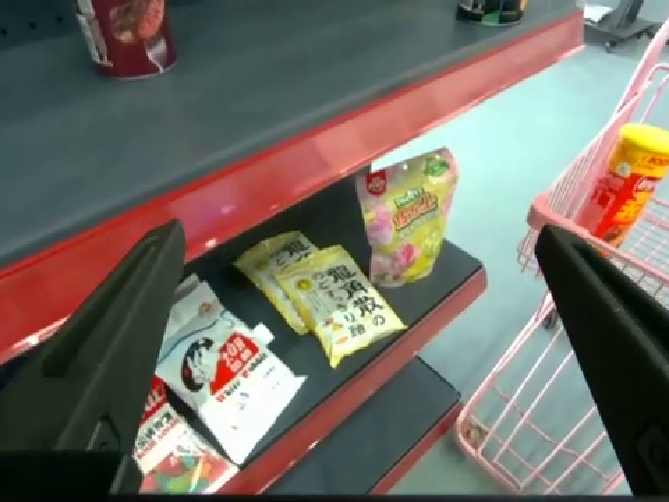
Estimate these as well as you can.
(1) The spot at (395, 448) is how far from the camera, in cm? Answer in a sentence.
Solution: Looking through the camera, the spot at (395, 448) is about 93.5 centimeters away.
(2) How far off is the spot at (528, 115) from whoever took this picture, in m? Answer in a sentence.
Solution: The depth of the spot at (528, 115) is 2.290 meters.
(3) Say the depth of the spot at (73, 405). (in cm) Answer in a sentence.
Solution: From the lens, the spot at (73, 405) is about 7.4 centimeters away.
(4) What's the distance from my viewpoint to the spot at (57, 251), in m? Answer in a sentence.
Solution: Seen from the camera, the spot at (57, 251) lies at a depth of 0.231 meters.
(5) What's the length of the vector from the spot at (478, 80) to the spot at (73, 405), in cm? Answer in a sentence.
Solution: The Euclidean distance from the spot at (478, 80) to the spot at (73, 405) measures 41.6 centimeters.
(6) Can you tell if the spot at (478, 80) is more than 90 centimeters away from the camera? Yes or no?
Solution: no
